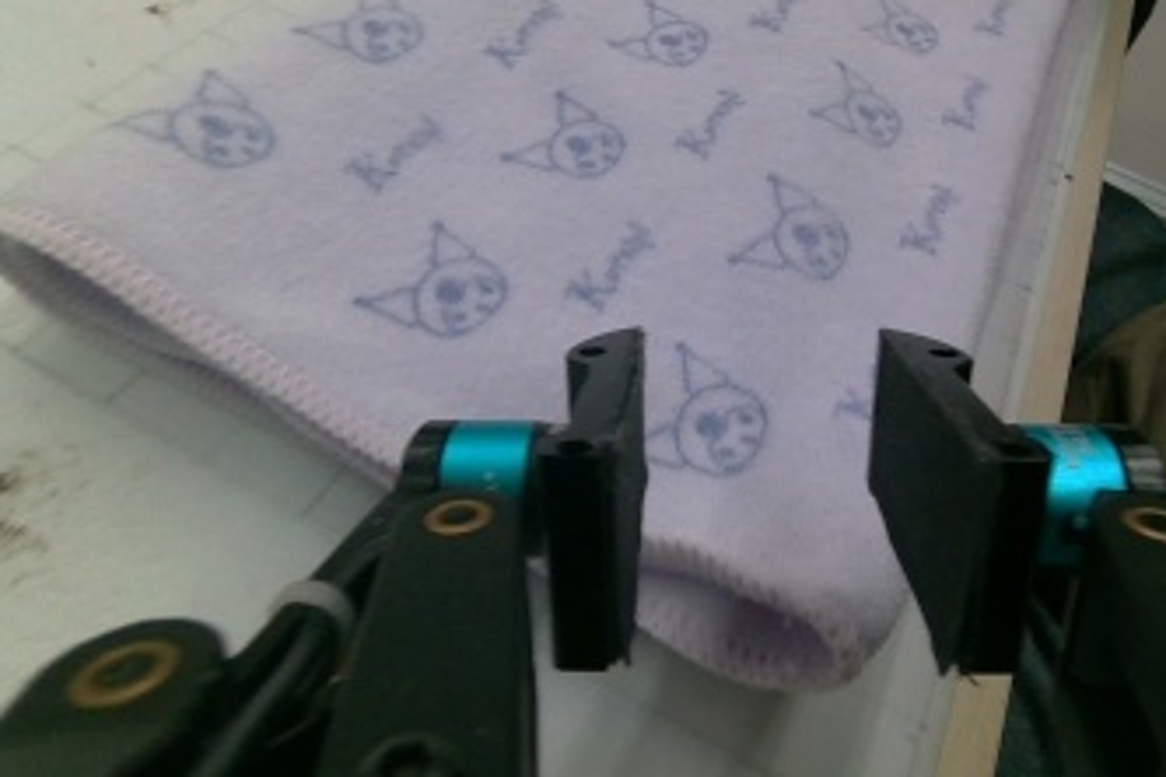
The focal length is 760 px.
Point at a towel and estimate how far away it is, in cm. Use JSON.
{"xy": [579, 138], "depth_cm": 19.2}
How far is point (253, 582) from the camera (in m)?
0.133
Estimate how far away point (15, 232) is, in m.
0.134
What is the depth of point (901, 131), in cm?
22.9
